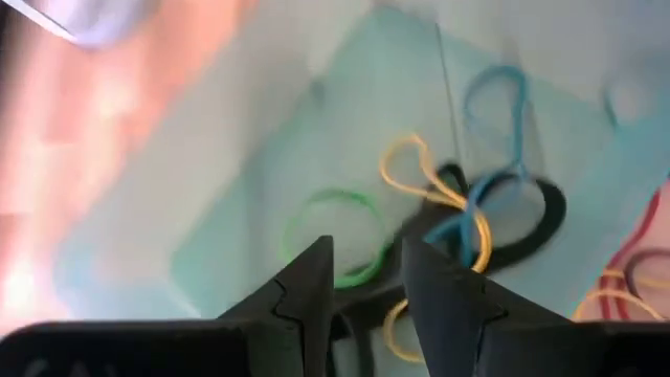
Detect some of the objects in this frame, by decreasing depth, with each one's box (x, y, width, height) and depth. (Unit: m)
clear plastic container: [44, 0, 622, 319], 0.224 m
yellow rubber band: [379, 134, 114, 229], 0.191 m
blue rubber band: [424, 66, 105, 200], 0.188 m
black scissors: [327, 163, 239, 214], 0.184 m
red rubber band: [599, 190, 62, 130], 0.169 m
yellow rubber band: [573, 289, 92, 32], 0.163 m

